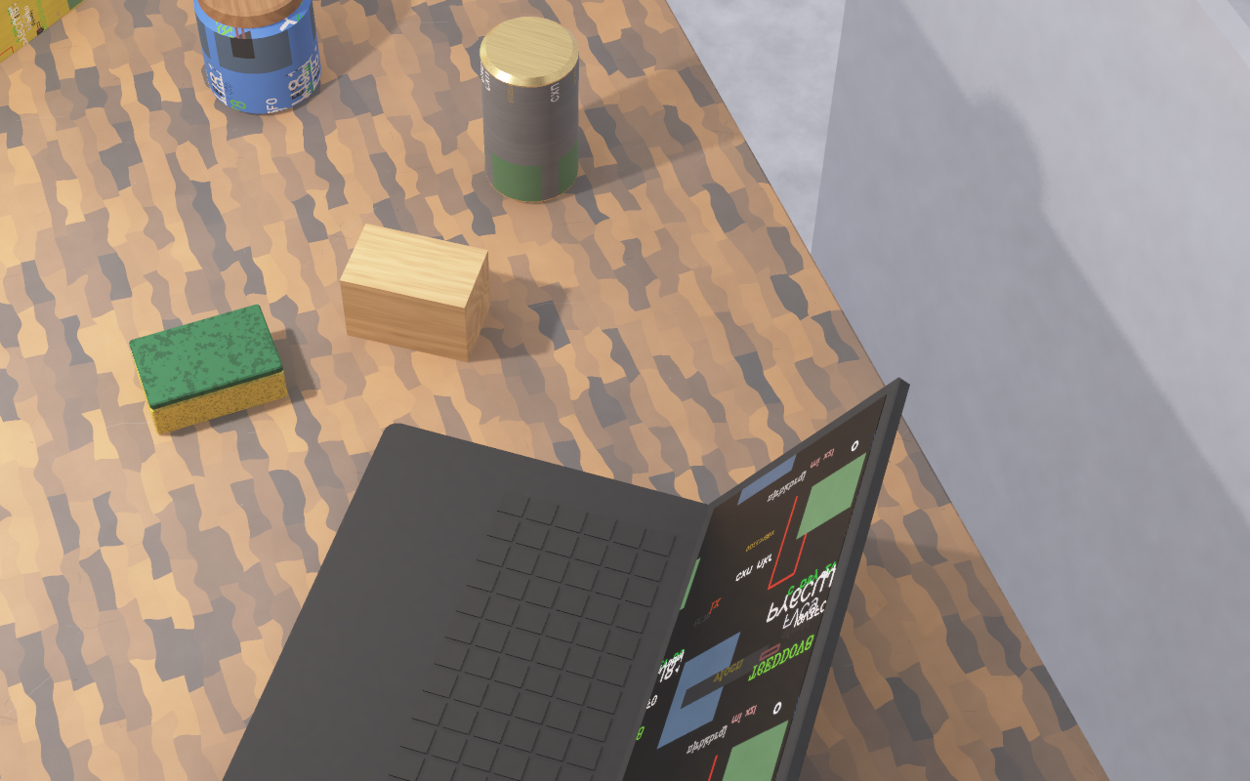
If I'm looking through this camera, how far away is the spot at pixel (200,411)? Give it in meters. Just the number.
1.37
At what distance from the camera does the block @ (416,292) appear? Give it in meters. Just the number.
1.38
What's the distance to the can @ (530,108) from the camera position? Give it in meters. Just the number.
1.42
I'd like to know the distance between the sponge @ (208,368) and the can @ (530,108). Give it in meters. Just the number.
0.27
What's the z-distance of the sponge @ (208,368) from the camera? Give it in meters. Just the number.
1.37
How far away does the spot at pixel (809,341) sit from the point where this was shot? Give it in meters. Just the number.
1.43
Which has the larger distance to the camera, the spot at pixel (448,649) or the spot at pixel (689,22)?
spot at pixel (689,22)
